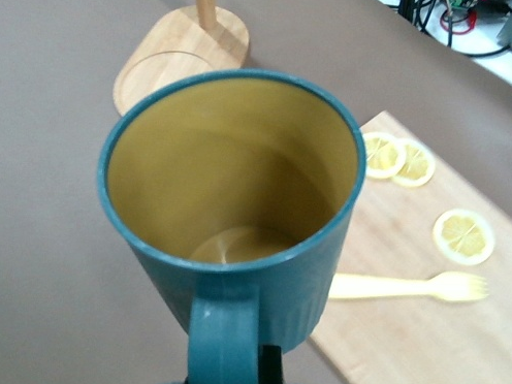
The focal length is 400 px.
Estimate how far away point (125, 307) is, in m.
0.385
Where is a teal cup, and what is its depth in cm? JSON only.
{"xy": [231, 176], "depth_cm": 17.5}
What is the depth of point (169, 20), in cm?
53.2
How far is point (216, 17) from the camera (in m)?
0.521
